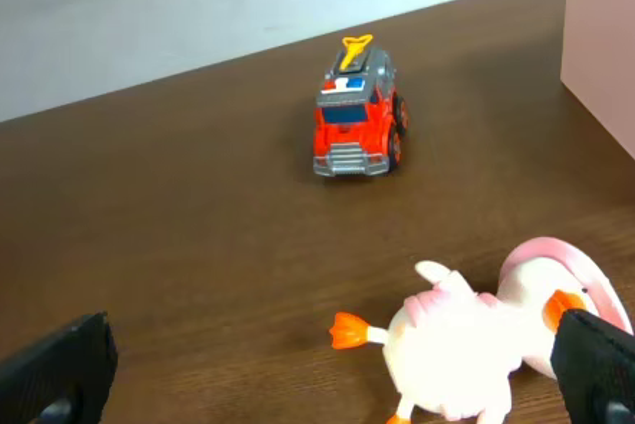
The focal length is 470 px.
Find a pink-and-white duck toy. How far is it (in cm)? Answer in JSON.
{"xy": [461, 335], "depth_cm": 19.2}
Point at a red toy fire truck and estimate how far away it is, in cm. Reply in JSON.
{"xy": [362, 118], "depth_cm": 32.4}
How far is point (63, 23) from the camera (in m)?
0.560
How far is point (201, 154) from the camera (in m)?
0.438
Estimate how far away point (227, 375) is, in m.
0.254
